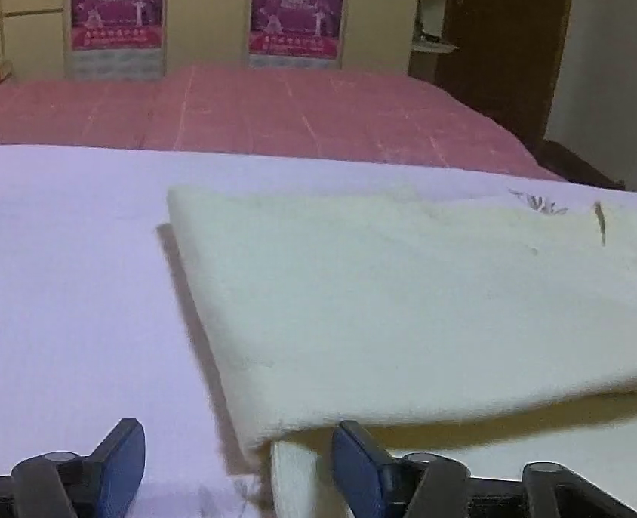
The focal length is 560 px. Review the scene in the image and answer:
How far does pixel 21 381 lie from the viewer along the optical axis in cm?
14.9

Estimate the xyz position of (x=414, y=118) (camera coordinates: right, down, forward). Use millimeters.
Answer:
(263, -375, 1484)

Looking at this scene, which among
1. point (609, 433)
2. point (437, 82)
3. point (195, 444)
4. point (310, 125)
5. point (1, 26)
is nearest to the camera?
point (195, 444)

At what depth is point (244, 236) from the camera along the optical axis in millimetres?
208

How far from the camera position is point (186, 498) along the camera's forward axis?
124 millimetres

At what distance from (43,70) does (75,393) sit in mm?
2387

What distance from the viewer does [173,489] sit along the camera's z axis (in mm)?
125

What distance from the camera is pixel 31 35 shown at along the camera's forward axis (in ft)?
6.63

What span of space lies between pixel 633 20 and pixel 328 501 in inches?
132.76

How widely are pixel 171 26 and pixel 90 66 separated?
38.0cm

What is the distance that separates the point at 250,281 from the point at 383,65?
2.48 m

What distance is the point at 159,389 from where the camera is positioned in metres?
0.15

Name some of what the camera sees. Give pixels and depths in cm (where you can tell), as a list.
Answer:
- cream cloth (428, 303)
- pink bed (277, 107): 142.0 cm

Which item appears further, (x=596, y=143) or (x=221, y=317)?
(x=596, y=143)

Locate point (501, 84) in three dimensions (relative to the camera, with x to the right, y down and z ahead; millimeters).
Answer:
(1111, -1039, 3172)

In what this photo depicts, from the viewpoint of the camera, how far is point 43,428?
0.14m

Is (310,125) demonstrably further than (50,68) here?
No

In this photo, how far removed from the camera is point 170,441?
0.14m
